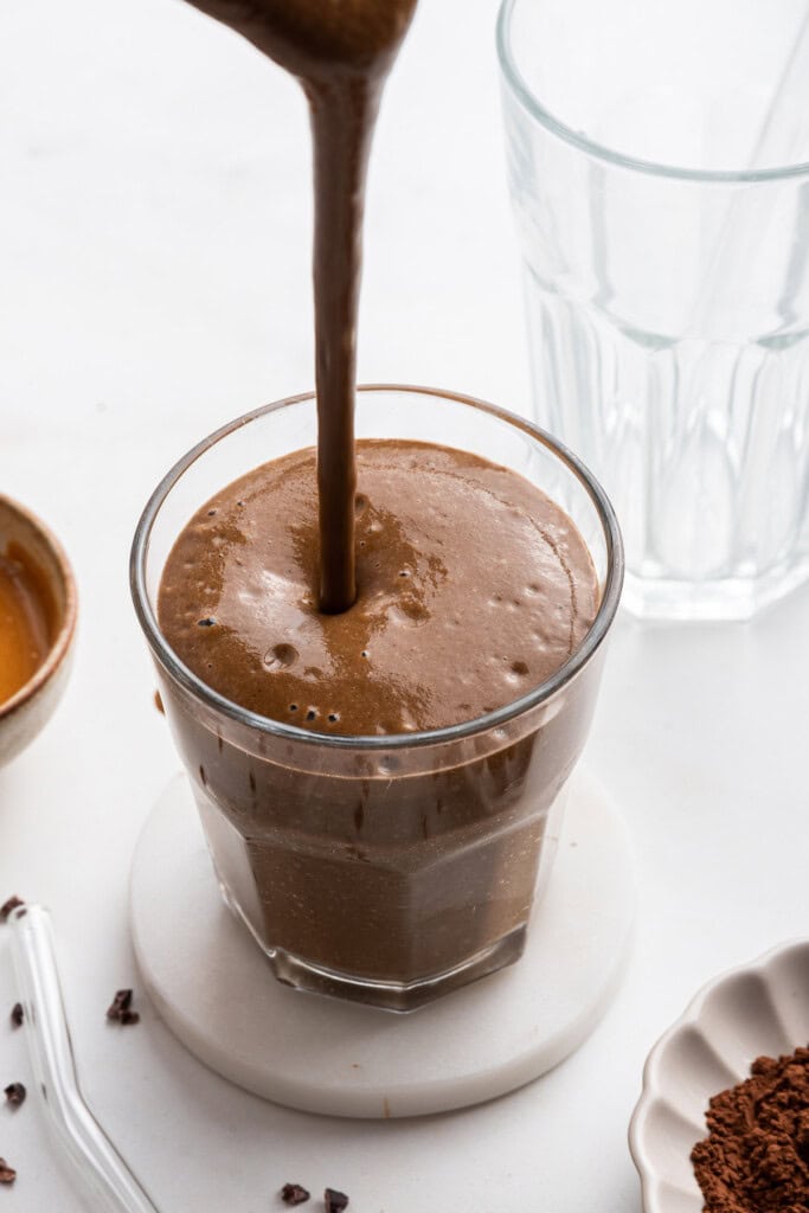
Tell me the distance between the camera and the white marble coaster located at (374, 1040). (Unit: inches)
Answer: 20.7
What is the distance between the camera and the clear glass located at (393, 804) in inches?
Answer: 18.8
Please give distance of the clear glass located at (393, 804) from the white marble coaster located at (374, 1040). (Unit: inches)
Answer: 2.8
What's the camera's distance to the drinking glass filled with smoothie located at (380, 688) in inches?
Answer: 18.6
